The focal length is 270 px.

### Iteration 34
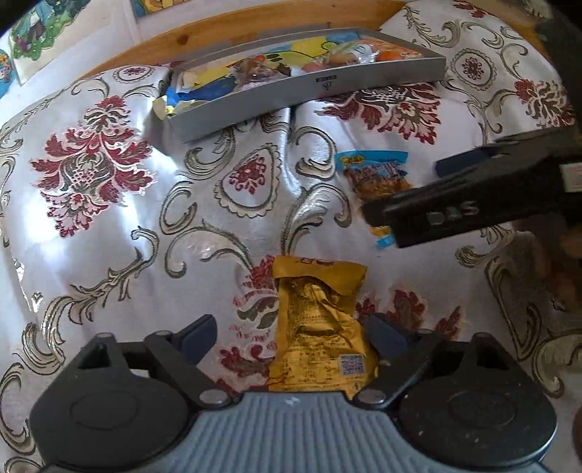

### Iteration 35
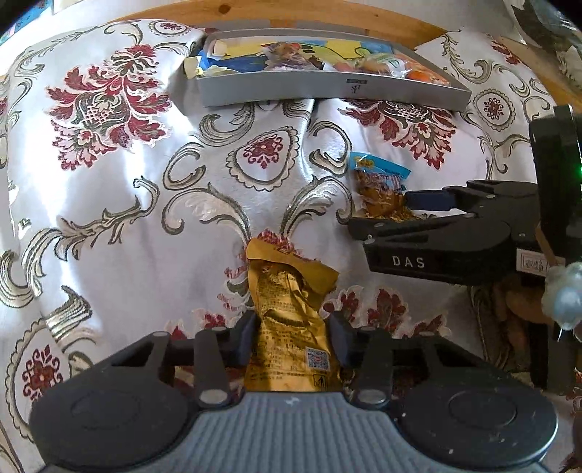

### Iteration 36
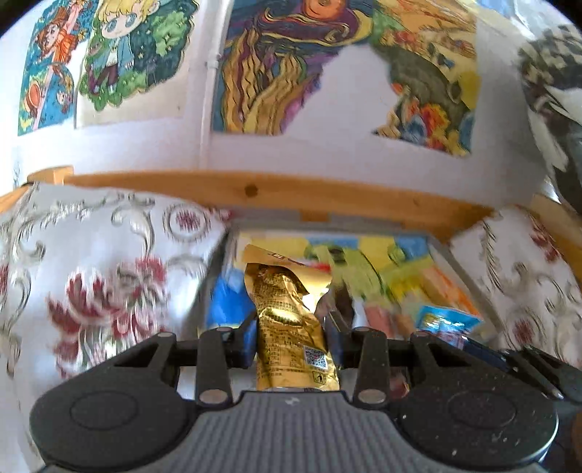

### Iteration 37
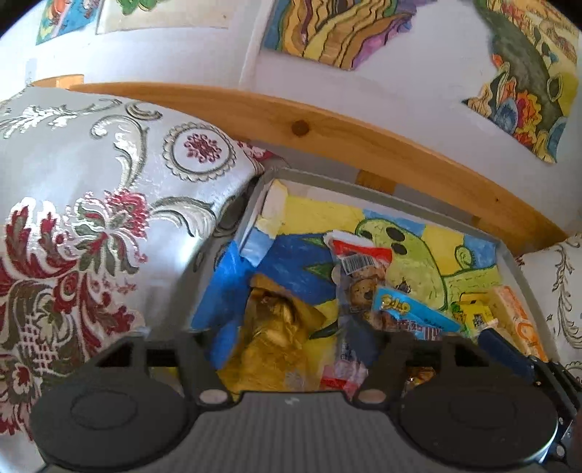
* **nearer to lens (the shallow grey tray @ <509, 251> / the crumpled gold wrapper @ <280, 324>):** The crumpled gold wrapper.
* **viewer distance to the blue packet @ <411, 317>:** 17.0 cm.
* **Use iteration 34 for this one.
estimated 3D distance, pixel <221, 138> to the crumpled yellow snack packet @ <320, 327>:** 22.3 cm.
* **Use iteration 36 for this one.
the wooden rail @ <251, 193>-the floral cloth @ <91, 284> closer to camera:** The floral cloth.
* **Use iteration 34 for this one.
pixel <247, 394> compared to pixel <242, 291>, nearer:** Pixel <247, 394>.
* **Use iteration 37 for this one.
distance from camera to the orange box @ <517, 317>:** 20.5 cm.
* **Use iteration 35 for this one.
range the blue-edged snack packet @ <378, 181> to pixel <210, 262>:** 15.5 cm.
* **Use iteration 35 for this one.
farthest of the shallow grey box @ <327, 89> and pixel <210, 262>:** The shallow grey box @ <327, 89>.
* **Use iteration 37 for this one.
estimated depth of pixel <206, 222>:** 19.6 cm.
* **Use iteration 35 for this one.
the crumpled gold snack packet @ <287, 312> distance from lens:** 14.0 cm.
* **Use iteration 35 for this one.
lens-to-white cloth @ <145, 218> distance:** 18.2 cm.
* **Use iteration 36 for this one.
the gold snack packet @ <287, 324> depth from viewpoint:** 13.1 cm.
